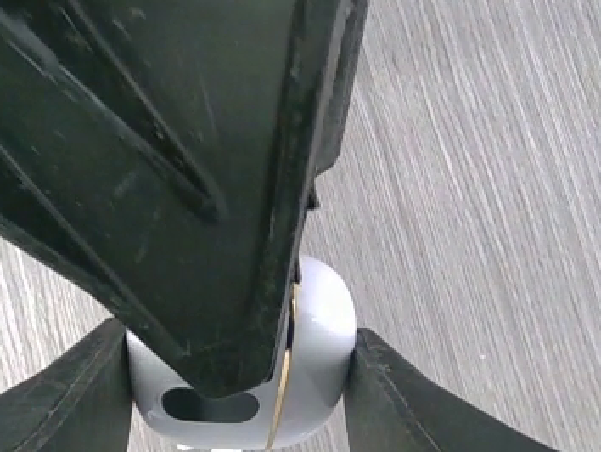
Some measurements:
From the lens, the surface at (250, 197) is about 9cm away.
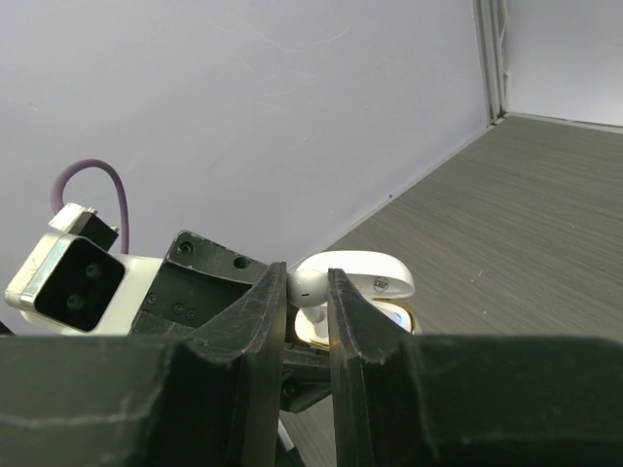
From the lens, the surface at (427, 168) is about 80cm away.
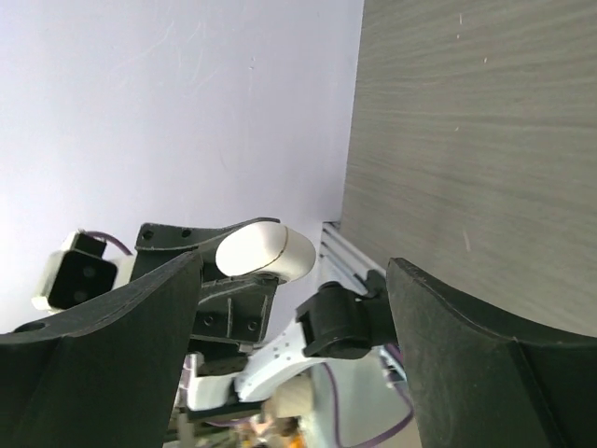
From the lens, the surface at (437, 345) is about 10cm away.
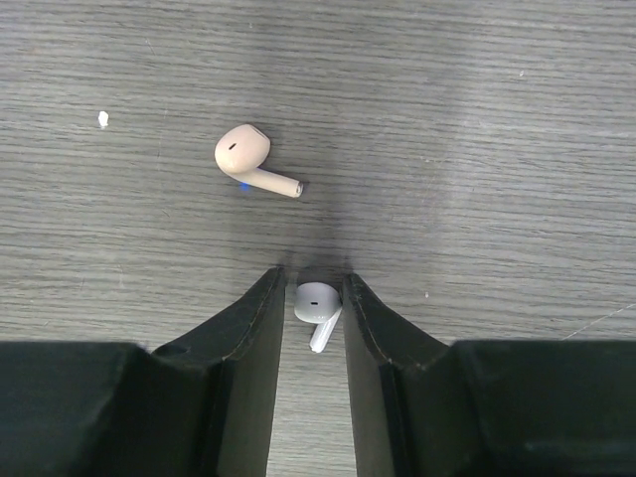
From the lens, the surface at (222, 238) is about 15cm away.
